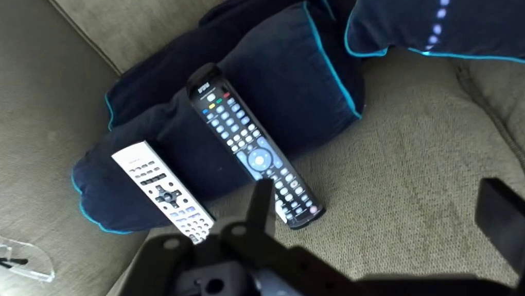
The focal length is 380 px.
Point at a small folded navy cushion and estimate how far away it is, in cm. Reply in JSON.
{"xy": [299, 94], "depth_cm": 41.0}
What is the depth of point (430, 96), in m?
0.505
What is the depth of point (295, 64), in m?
0.403
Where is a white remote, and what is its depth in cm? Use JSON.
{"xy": [163, 193], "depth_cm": 43.8}
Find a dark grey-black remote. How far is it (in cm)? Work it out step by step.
Position in the image: (253, 146)
Endpoints: (194, 73), (308, 223)
Size in the image = √((308 − 194)² + (223 − 73)²) = 188 px
Real size ≈ 20.9 cm
Depth = focal length × real size ÷ size in the image = 380 × 20.9 ÷ 188 = 42.2 cm
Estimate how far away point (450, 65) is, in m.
0.553
